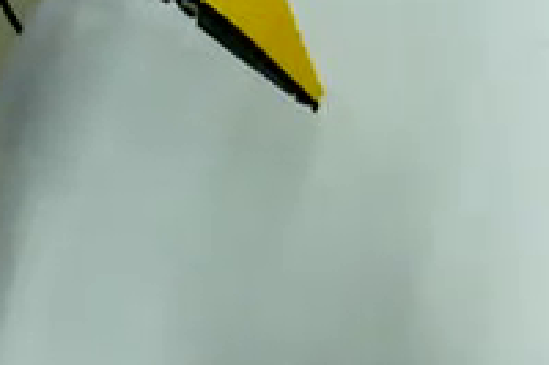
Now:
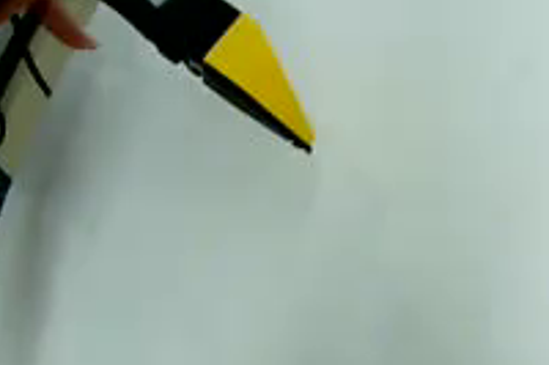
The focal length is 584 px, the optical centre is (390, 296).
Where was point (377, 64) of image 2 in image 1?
[380, 21]
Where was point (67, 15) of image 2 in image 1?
out of view
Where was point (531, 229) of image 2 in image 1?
[535, 211]
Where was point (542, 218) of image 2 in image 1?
[547, 200]
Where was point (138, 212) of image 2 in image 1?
[112, 168]
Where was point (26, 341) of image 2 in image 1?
out of view
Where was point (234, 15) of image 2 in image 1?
out of view
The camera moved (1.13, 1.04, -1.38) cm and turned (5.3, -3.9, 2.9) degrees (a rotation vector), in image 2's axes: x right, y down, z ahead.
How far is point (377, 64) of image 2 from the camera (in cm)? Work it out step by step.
In image 1: (380, 21)
Lens distortion: too large to triangulate
Estimated depth ≈ 23.5 cm
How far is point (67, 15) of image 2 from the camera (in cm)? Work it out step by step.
In image 1: out of view, so can't triangulate
Estimated depth ≈ 20.3 cm
